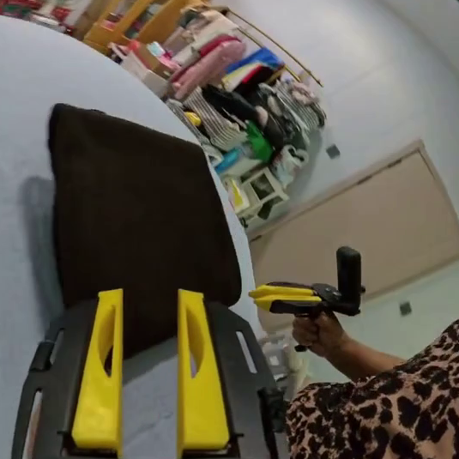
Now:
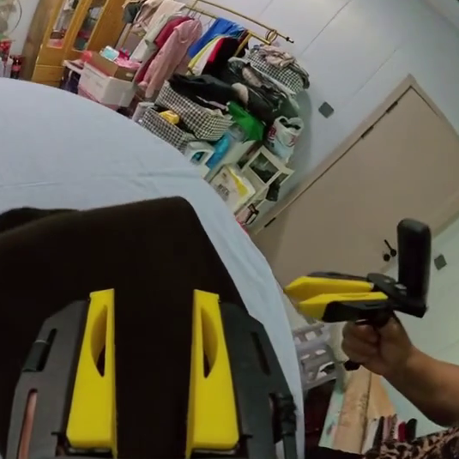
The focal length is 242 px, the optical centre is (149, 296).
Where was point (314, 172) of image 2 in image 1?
[306, 203]
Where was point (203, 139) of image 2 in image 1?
[216, 146]
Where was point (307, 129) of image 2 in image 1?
[311, 163]
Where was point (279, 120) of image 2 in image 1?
[287, 148]
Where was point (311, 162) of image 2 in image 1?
[306, 194]
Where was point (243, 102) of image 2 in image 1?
[260, 124]
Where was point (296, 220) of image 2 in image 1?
[279, 241]
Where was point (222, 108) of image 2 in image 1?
[240, 124]
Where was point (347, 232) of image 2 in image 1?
[323, 262]
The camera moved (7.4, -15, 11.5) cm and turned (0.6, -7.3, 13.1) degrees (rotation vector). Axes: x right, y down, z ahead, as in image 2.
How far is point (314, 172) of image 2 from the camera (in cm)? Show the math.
Match in image 1: (306, 203)
Lens distortion: too large to triangulate
Depth by eye ≈ 156.4 cm
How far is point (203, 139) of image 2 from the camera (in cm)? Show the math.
Match in image 1: (216, 146)
Lens distortion: too large to triangulate
Depth by eye ≈ 133.2 cm
